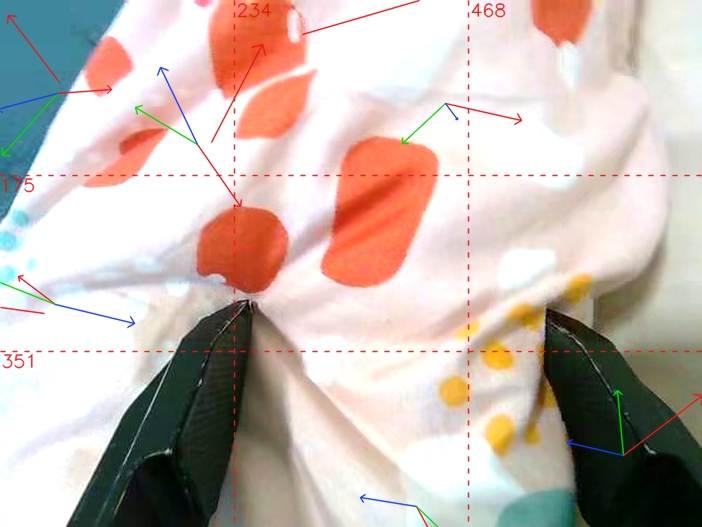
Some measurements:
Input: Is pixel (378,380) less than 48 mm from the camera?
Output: Nope.
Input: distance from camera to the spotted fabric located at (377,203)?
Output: The depth of the spotted fabric located at (377,203) is 94 mm.
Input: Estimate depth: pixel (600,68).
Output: From the lens, pixel (600,68) is about 98 mm away.
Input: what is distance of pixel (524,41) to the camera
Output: In camera coordinates, pixel (524,41) has a depth of 92 mm.
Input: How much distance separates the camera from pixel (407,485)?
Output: The estimated depth of pixel (407,485) from the camera is 83 mm.
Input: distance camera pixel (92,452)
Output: Relative to the camera, pixel (92,452) sits at a depth of 101 mm.
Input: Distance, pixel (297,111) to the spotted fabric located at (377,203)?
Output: The actual distance between pixel (297,111) and the spotted fabric located at (377,203) is close to 27 mm.
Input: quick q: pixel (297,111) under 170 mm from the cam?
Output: Yep.
